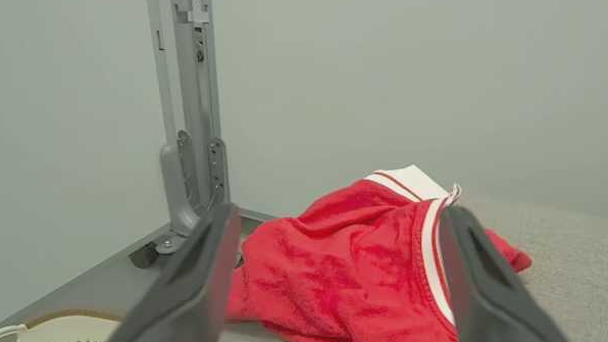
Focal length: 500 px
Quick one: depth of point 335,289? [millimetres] 330 millimetres
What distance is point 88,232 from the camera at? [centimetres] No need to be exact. 85 centimetres
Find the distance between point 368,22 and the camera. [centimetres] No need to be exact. 83 centimetres
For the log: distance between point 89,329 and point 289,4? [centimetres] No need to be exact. 61 centimetres
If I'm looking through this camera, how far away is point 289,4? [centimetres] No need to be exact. 89 centimetres
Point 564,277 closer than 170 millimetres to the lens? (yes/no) no
